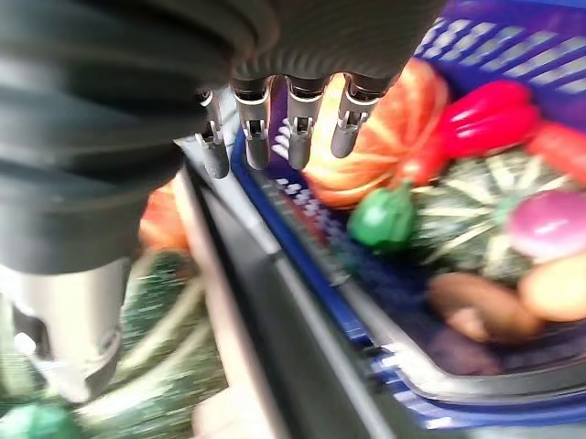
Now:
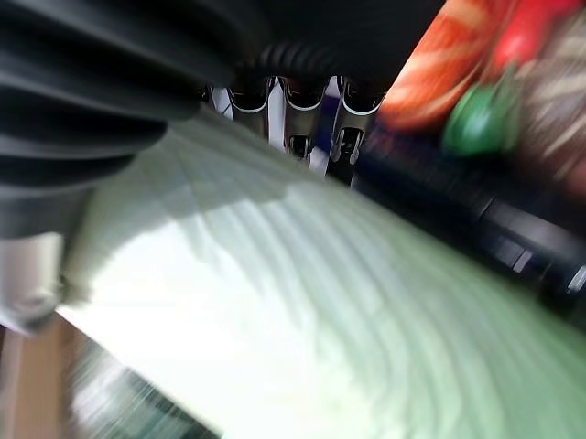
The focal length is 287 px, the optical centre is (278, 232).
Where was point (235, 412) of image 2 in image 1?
out of view
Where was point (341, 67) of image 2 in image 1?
on the gripper
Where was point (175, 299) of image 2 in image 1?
out of view
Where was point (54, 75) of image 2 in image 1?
on the gripper
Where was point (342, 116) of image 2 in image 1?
on the gripper
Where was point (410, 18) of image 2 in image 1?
on the gripper
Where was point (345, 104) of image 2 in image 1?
on the gripper
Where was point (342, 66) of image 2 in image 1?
on the gripper
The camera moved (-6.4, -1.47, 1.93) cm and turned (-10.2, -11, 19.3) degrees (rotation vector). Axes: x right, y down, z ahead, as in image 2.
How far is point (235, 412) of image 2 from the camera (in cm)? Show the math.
In image 1: out of view, so can't triangulate
Estimated depth ~ 9.8 cm
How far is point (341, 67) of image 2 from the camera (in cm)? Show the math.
In image 1: it moves with the camera, so can't triangulate
Estimated depth ~ 7.9 cm
